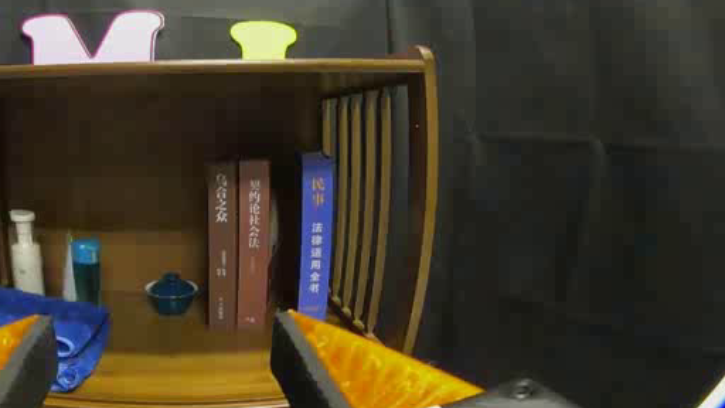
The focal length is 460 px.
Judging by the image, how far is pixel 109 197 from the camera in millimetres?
649

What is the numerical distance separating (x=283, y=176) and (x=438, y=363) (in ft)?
2.555

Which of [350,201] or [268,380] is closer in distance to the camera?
[268,380]

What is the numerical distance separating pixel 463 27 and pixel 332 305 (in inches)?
31.33

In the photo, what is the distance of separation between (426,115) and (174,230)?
0.467 metres

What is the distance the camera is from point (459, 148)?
3.584ft

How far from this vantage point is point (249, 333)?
1.963 ft

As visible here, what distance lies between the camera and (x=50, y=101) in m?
0.583

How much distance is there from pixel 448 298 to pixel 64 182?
92.4cm

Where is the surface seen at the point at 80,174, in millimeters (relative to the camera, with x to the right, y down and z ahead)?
(-435, -43, 625)

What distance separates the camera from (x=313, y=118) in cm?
74.7

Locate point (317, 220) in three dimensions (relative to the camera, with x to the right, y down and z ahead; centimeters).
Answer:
(-5.5, 2.3, 58.3)

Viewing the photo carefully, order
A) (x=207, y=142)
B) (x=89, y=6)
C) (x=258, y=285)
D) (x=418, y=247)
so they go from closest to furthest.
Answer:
(x=418, y=247) → (x=258, y=285) → (x=207, y=142) → (x=89, y=6)

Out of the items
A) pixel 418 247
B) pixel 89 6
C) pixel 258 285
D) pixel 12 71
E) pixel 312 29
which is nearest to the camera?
pixel 12 71

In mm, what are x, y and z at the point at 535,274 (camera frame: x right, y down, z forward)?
(392, 181, 956)

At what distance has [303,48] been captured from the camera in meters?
1.099

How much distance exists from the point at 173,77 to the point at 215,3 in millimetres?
763

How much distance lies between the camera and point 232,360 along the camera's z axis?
52.3 centimetres

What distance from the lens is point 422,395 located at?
109 mm

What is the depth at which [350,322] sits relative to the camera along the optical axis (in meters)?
0.622

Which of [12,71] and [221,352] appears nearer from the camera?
[12,71]

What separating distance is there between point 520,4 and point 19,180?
3.527ft

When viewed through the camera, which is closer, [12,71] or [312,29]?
[12,71]
